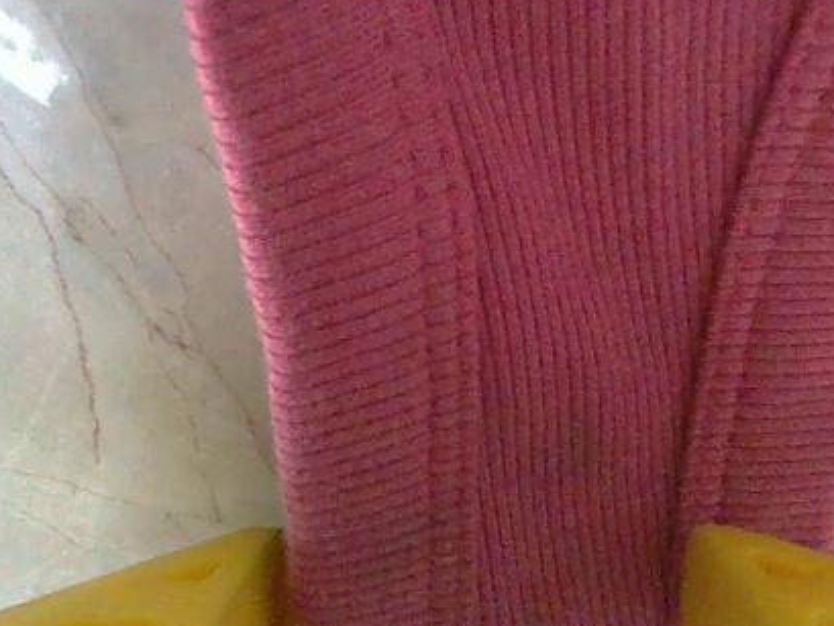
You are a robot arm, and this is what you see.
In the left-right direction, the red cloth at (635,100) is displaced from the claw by 13 millimetres right.
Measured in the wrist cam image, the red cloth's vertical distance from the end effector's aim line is 55 millimetres up.
